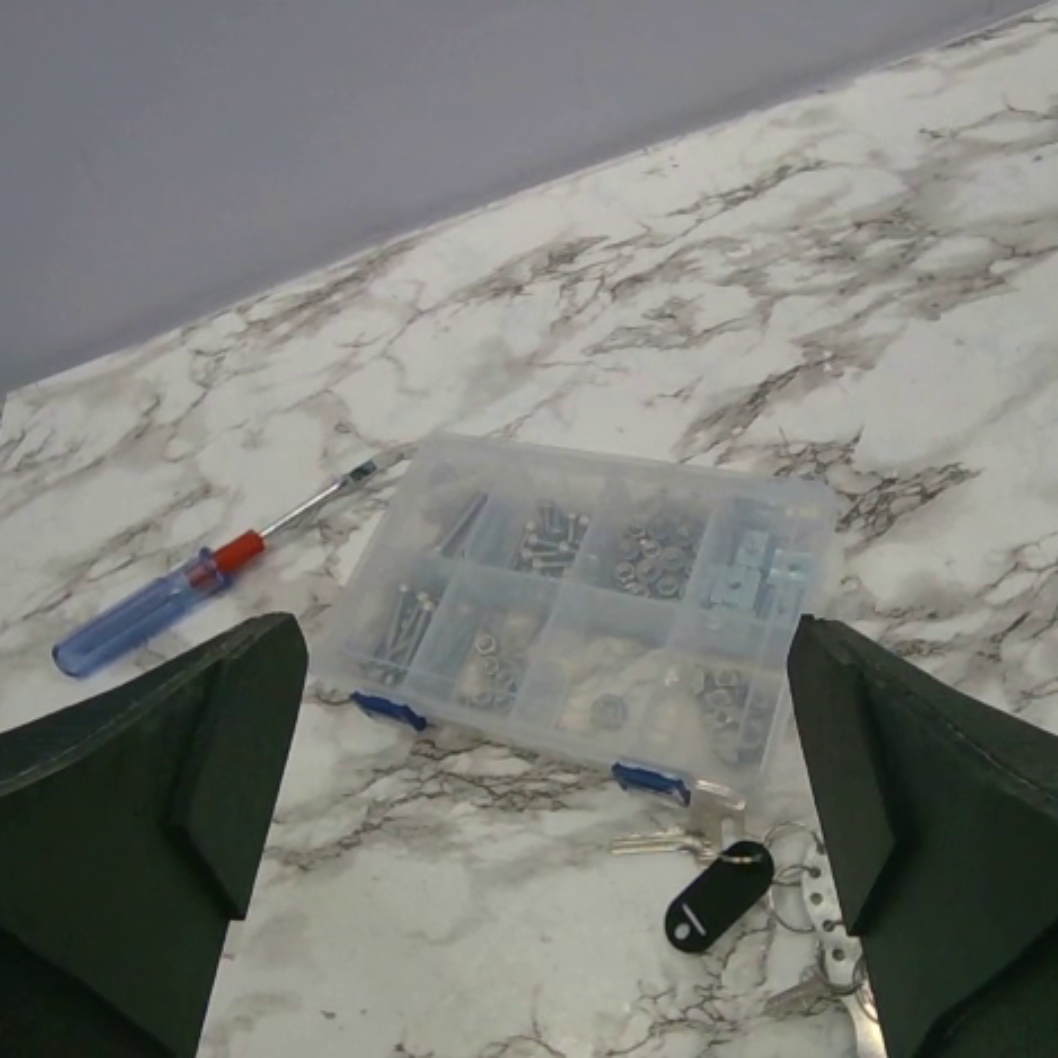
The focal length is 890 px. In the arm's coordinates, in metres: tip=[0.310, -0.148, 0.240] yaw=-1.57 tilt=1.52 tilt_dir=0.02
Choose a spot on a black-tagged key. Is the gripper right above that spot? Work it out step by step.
Black-tagged key: pixel (736, 878)
Spot straight below the gripper: (703, 930)
Gap right in the picture ≈ 0.013 m
Gap up in the picture ≈ 0.017 m
Picture right, in the arm's axes = (cos(yaw), sin(yaw)) = (cos(-1.57), sin(-1.57)) = (0.001, -1.000)
Picture up, in the arm's axes = (-sin(yaw), cos(yaw)) = (1.000, 0.001)
Move = gap right · picture right + gap up · picture up = 0.013 · (0.001, -1.000) + 0.017 · (1.000, 0.001) = (0.017, -0.013) m
New position = tip + move = (0.310, -0.148) + (0.017, -0.013) = (0.327, -0.161) m
Length of the move = √(0.017² + (-0.013)²) = 0.021 m
Lined up (within 0.02 m)? 0.021 ≥ 0.02, so no
